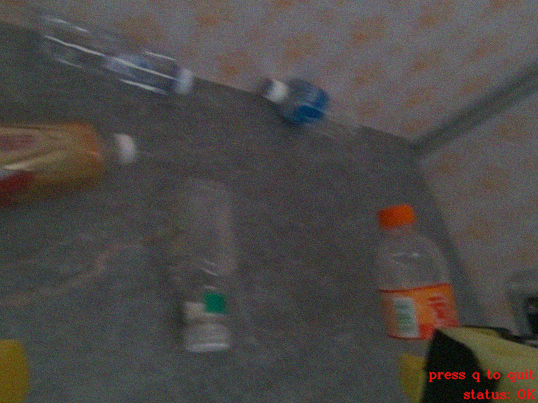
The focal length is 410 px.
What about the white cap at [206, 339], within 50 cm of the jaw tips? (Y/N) Y
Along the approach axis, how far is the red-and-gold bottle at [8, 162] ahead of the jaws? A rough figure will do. 22 cm
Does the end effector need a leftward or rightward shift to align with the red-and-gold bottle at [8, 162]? left
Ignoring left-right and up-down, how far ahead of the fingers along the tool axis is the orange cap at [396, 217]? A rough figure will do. 24 cm
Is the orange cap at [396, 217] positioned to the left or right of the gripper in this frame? right
